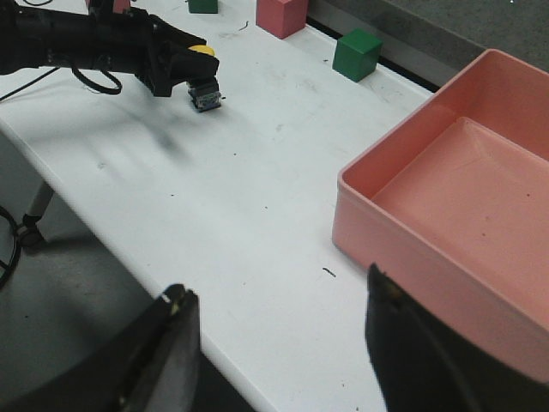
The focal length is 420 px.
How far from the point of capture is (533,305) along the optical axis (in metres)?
0.424

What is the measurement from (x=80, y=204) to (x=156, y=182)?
0.275ft

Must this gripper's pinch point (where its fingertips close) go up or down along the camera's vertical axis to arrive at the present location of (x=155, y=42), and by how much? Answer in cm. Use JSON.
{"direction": "up", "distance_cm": 20.1}

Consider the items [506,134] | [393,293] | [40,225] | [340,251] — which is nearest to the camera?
[393,293]

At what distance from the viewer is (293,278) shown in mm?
427

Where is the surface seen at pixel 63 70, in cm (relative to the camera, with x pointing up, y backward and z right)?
(17.6, -60.1, -29.4)

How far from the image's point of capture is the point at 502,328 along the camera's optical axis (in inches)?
13.23

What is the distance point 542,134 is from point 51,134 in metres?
0.608

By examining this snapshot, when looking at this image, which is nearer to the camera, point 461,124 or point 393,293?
point 393,293

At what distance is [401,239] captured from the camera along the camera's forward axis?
0.358m

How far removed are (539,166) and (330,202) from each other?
0.916 feet

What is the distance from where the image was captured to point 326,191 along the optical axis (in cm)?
50.0

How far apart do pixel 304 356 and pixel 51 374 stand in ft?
2.973

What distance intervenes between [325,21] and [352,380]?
56.0 centimetres

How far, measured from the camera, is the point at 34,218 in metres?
1.215

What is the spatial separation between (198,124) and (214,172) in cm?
8.8

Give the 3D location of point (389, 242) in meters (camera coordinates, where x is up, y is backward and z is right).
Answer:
(-0.041, -0.374, 0.104)

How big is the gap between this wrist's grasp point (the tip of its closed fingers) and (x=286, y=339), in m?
0.291

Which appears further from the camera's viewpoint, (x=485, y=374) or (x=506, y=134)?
(x=506, y=134)

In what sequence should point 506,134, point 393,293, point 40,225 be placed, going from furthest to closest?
point 40,225
point 506,134
point 393,293

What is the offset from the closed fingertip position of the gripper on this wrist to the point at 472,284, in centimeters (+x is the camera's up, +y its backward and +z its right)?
(-3.7, -21.3, 15.2)

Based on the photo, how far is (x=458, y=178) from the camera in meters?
0.518

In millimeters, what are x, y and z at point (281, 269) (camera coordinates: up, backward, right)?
(-76, -433, 10)

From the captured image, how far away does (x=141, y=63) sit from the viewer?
493 millimetres

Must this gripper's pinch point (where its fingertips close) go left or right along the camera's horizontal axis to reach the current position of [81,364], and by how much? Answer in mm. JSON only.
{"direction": "left", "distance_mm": 37}

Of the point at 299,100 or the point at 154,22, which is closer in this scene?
the point at 154,22

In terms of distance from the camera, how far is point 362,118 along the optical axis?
1.913ft
